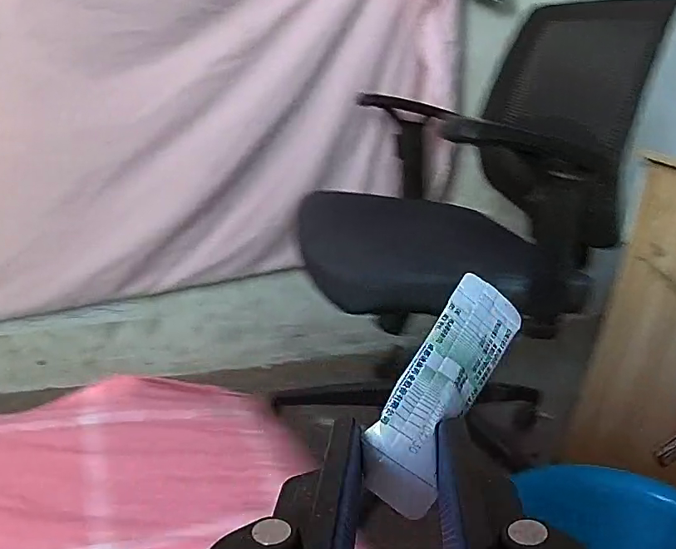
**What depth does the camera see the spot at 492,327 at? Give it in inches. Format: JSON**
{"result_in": 5.4}

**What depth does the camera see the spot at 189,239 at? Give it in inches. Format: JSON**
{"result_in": 42.6}

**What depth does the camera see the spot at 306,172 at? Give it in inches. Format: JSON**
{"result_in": 44.0}

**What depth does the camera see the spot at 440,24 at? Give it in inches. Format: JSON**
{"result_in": 41.9}

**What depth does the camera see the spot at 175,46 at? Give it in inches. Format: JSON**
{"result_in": 36.9}

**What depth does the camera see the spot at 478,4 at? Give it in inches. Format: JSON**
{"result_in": 45.7}

